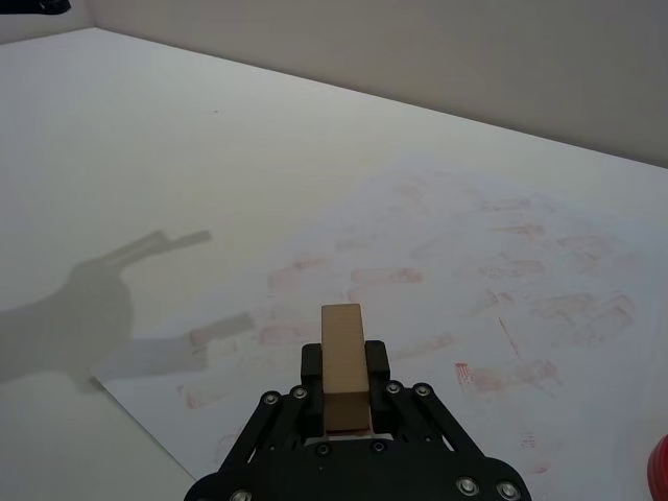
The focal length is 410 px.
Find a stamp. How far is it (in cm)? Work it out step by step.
Position in the image: (343, 360)
Edges: (342, 304), (348, 433)
Apparent size = √((348 − 342)² + (433 − 304)²) = 129 px
Actual size ≈ 5.3 cm
Distance from the camera = focal length × actual size ÷ apparent size = 410 × 5.3 ÷ 129 = 16.8 cm
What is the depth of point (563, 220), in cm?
28.7
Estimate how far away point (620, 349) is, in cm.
20.8
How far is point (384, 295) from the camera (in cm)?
23.7
